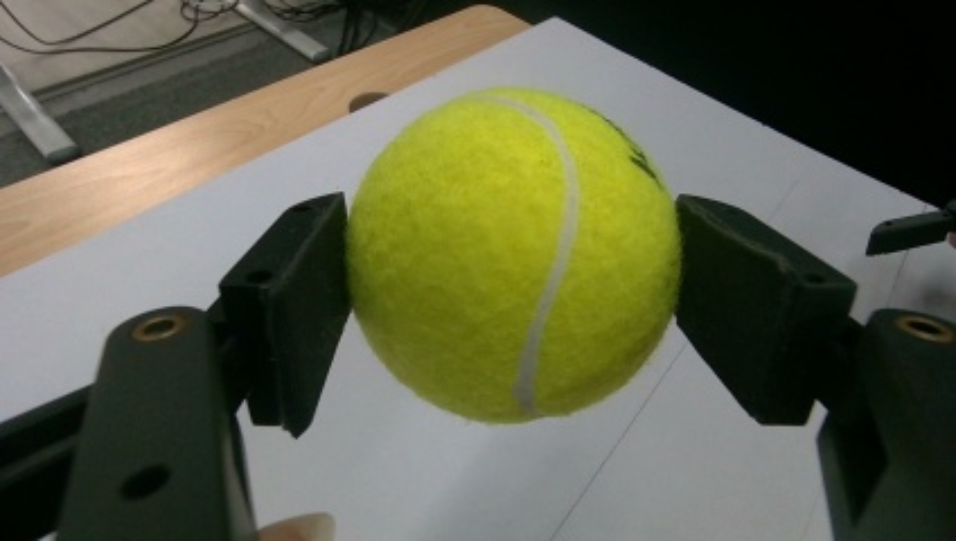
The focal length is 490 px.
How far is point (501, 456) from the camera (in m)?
0.240
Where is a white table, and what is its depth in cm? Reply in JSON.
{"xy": [452, 474], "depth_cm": 23.1}
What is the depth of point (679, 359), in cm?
28.9
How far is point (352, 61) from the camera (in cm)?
48.2
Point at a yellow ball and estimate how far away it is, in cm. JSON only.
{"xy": [512, 255], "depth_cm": 6.6}
